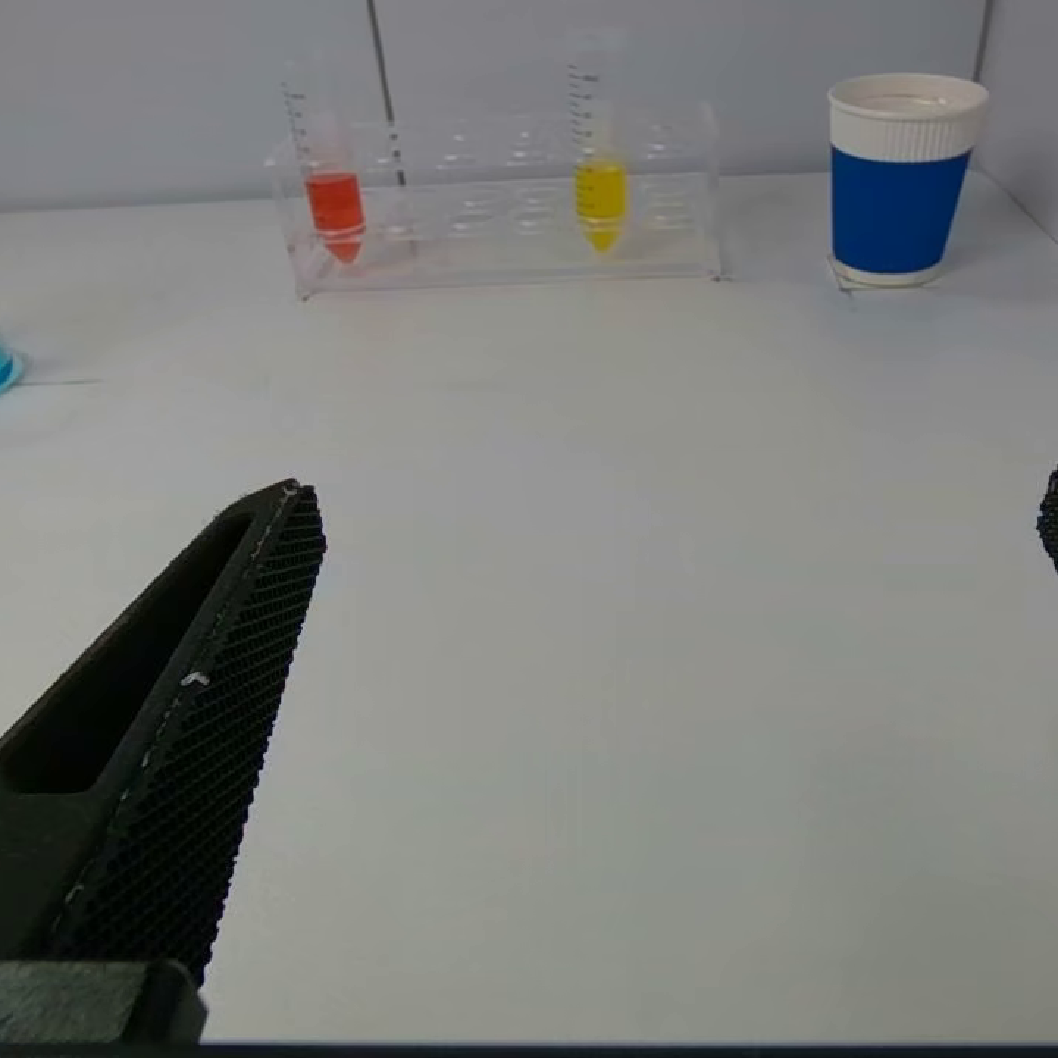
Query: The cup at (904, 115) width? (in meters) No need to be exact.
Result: 0.06
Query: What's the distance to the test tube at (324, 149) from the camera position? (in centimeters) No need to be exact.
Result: 52
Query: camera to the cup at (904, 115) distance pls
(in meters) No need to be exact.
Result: 0.44
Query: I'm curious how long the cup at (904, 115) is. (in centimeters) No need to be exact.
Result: 11
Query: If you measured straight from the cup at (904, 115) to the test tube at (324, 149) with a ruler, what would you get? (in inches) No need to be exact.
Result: 12
